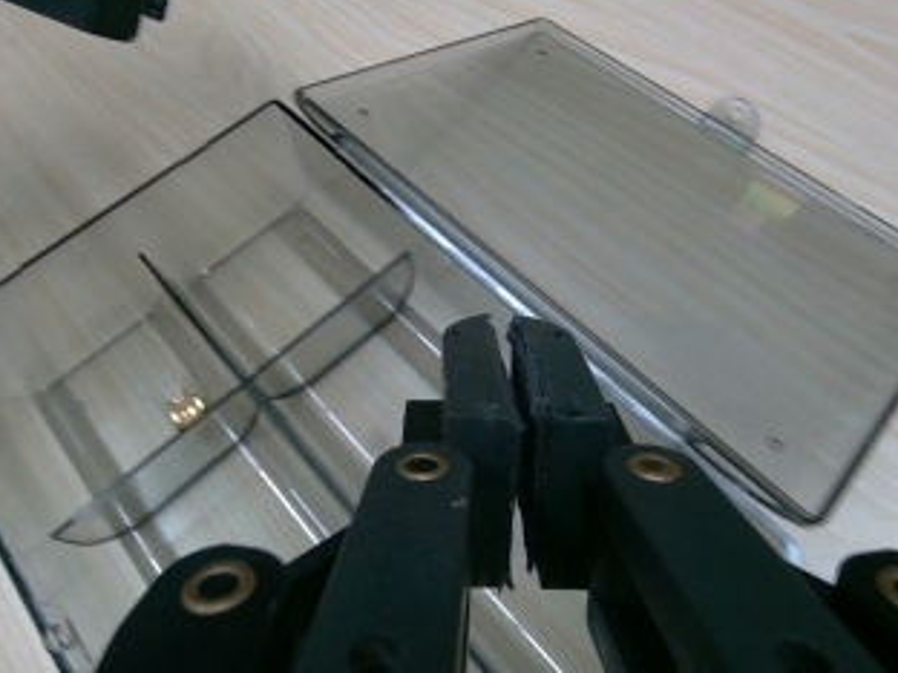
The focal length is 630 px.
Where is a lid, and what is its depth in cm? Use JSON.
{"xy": [755, 306], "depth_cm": 19.6}
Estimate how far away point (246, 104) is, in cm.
25.5
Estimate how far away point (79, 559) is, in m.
0.17
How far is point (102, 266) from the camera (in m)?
0.18
